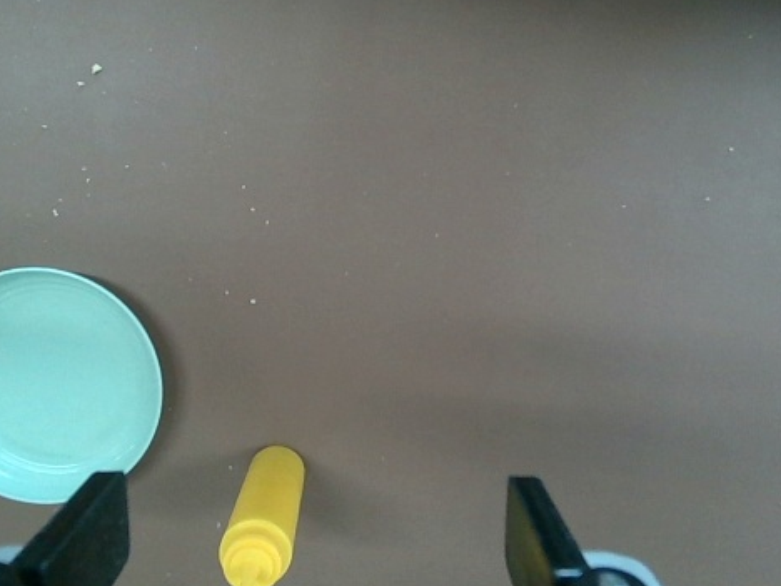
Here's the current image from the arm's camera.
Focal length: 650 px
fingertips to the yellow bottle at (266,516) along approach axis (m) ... 0.255
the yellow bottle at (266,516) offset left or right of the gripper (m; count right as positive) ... -0.054
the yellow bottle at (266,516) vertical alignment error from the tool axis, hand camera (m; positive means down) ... +0.147
